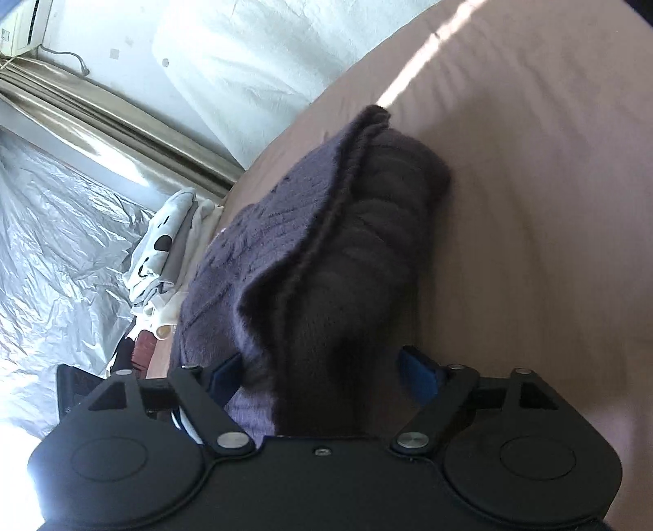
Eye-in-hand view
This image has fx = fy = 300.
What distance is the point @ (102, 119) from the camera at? Roughly 39.9 inches.
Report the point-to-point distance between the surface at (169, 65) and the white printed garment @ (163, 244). Roughly 27.5 inches.
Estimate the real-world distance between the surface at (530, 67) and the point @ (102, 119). Roughly 63.4 inches.
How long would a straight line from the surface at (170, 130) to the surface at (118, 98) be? Roughly 14.5 inches.
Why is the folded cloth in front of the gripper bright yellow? It is not yellow; it is dark greyish purple.
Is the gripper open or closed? It is open.
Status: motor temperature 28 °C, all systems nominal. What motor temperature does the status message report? The reported motor temperature is 28 °C.
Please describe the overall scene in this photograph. A black gripper with blue inner tips is positioned over a brownish, fabric-like surface, with a folded piece of soft cloth in front of it. To the left are some pale folded fabrics, one bearing dark markings, beside a shiny silver sheet. A white sheet and a strip of bright light appear towards the top.
